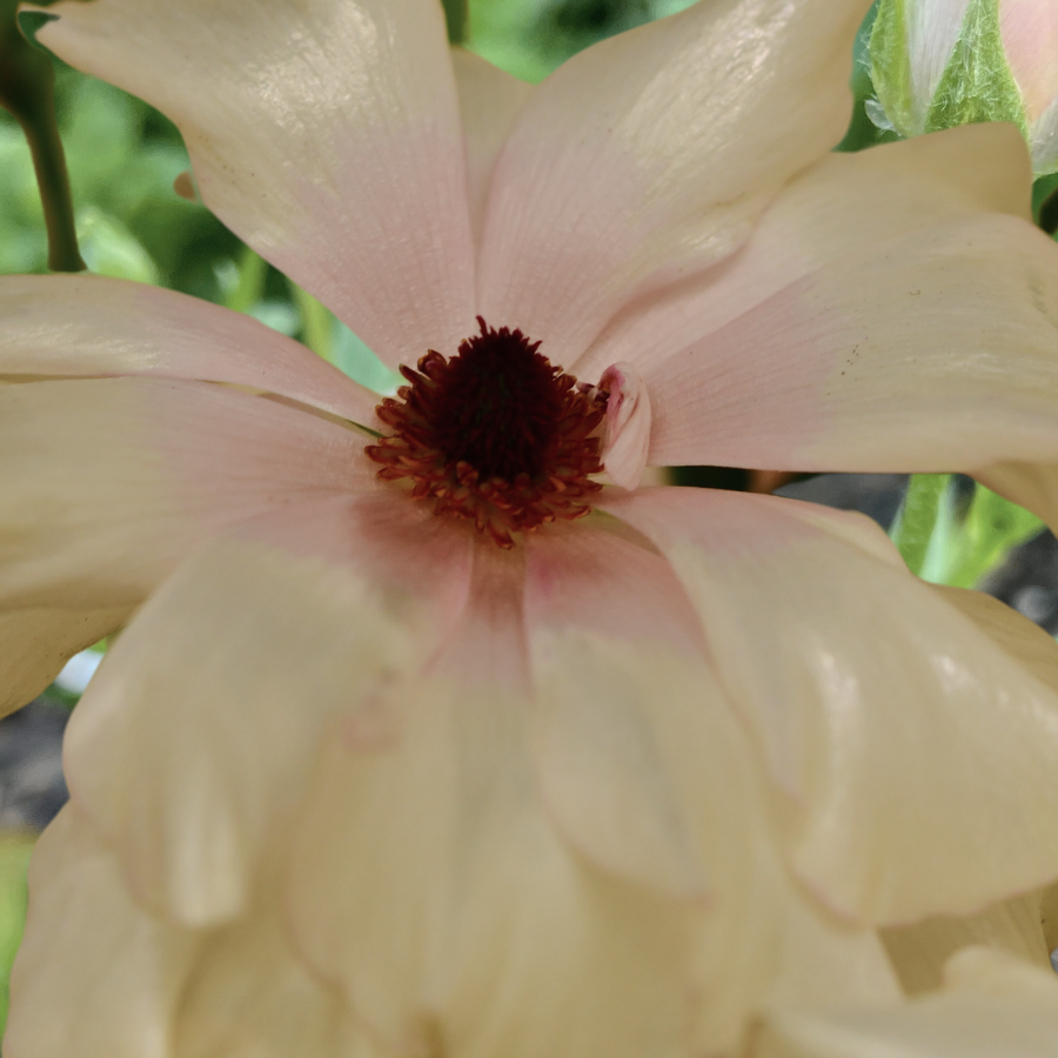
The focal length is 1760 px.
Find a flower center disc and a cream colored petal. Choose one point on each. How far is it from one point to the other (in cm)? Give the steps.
Flower center disc: at (493, 434), depth: about 12.4 cm
Cream colored petal: at (825, 233), depth: about 12.9 cm
Difference across the image: about 2.9 cm
Depth difference = 12.9 - 12.4 = 0.5 cm
Distance = sqrt(difference across the image^2 + depth difference^2) = sqrt(2.9^2 + 0.5^2) = 2.9 cm
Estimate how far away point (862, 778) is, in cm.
10.7
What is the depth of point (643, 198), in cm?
12.9
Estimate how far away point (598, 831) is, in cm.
10.4
